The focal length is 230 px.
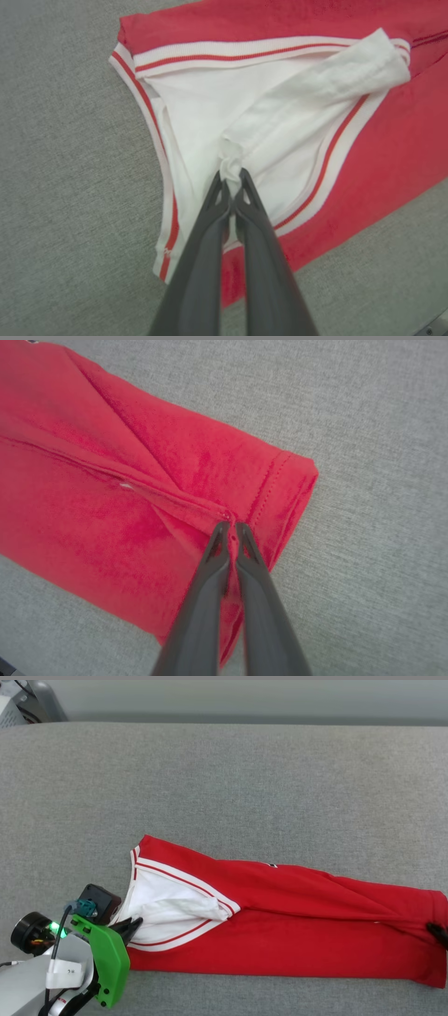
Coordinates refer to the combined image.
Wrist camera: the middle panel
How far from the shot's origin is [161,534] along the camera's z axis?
13.1 cm

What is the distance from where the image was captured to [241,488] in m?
0.123

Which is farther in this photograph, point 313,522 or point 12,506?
point 12,506

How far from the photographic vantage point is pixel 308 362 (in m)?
0.142

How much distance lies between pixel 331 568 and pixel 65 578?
0.514ft

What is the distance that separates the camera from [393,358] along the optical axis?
13.8 cm

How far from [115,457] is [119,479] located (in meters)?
0.013

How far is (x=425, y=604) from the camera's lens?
4.45 inches

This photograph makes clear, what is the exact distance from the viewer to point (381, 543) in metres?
0.120

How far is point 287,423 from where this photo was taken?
0.446 feet

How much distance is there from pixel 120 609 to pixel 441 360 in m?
0.248

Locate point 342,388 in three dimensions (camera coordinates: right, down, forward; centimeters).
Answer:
(7.1, -7.2, 13.7)

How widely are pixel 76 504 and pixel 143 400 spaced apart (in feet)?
0.253

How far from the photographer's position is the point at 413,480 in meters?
0.123

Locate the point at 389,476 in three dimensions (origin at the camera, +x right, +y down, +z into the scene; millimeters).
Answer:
(90, -17, 125)
